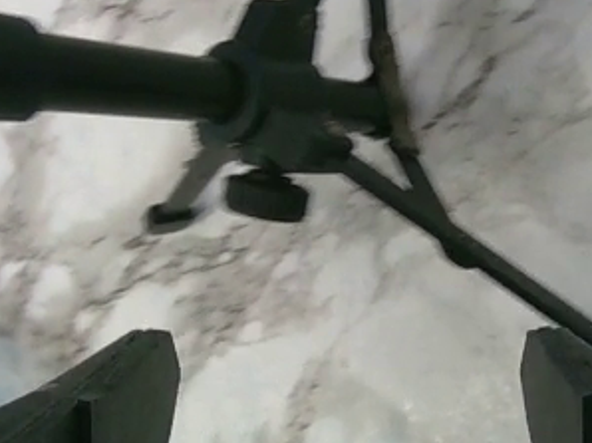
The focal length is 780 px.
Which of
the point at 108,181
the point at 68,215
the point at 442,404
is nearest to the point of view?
the point at 442,404

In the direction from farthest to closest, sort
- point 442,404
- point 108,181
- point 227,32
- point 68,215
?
point 68,215, point 108,181, point 227,32, point 442,404

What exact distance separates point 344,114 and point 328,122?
0.016 metres

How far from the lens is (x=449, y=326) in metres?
0.223

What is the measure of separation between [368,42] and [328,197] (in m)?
0.057

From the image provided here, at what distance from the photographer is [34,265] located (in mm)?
374

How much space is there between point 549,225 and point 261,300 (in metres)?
0.111

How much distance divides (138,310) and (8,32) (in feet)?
0.648

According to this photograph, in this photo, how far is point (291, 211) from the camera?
19.1 cm

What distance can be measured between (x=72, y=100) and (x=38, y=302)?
245mm

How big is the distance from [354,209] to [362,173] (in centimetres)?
5.7

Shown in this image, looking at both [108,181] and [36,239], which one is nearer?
[108,181]

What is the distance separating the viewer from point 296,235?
26.2cm

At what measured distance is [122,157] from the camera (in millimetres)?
325

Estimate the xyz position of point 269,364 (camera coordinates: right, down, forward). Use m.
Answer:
(-0.009, 0.050, 0.274)

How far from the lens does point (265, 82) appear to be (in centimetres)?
17.5

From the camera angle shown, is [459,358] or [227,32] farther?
[227,32]

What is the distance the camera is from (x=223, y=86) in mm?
174

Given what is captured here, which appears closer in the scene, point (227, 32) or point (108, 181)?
point (227, 32)

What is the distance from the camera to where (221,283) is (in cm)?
28.8

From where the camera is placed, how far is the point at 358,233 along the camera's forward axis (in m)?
0.244

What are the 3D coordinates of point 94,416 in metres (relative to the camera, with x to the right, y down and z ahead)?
(-0.027, 0.026, 0.106)

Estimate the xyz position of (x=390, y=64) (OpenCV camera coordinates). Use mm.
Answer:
(26, -43, 216)
